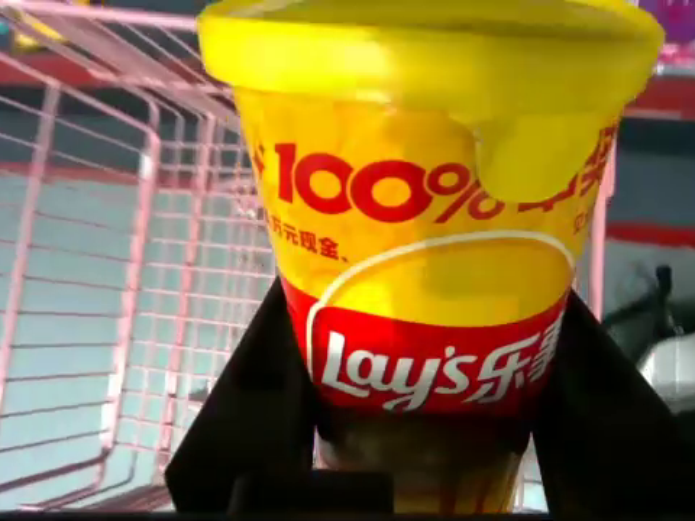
**Question:** What's the z-distance of point (685, 340) from the camera? Use inches.
**Answer:** 24.8in

**Question:** Estimate the camera's range to point (411, 271). Use inches.
**Answer:** 2.4in

**Question:** Checking: how far is point (649, 436) from my camera right now? Use inches.
**Answer:** 2.5in

**Question:** How far does the camera sit from point (226, 418)? Use inches.
**Answer:** 2.8in

**Question:** So how far is point (226, 418) from point (685, 340)? Use inches.
**Answer:** 30.0in

**Question:** distance from camera to point (445, 355)? Use inches.
**Answer:** 2.6in

**Question:** depth of point (524, 306)
Use inches.
**Answer:** 2.5in

